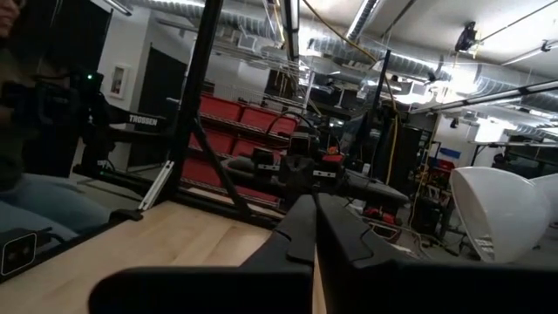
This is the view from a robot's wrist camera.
How far left or right of the fingertips is the lamp at (502, 204)? Right by 245 mm
Is the lamp at (502, 204) still farther away than 300 mm along the line the tool tip is pointing? True or false? False
